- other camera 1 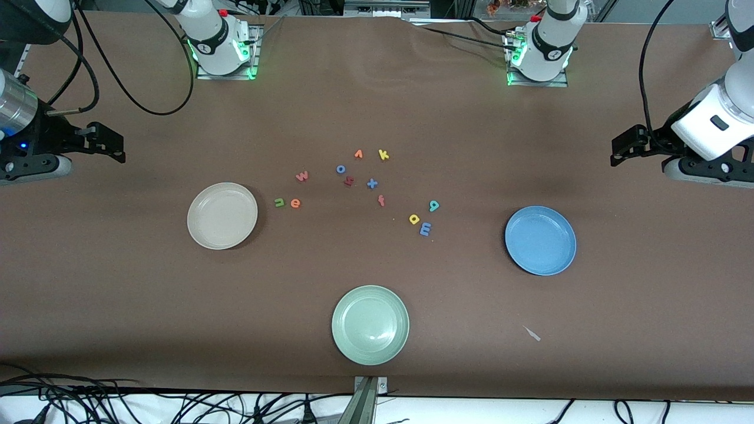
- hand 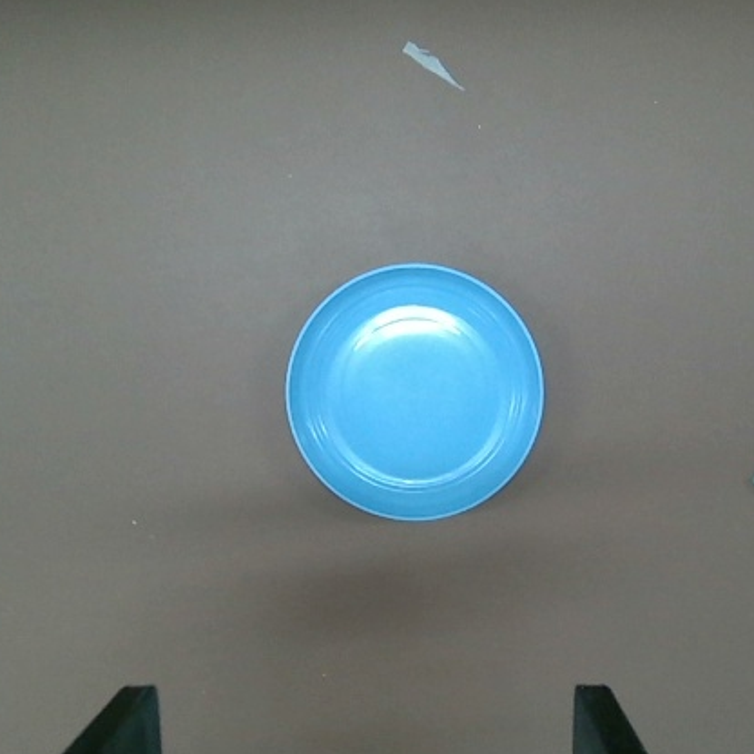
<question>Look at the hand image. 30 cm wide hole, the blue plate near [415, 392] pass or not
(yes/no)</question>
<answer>Yes.</answer>
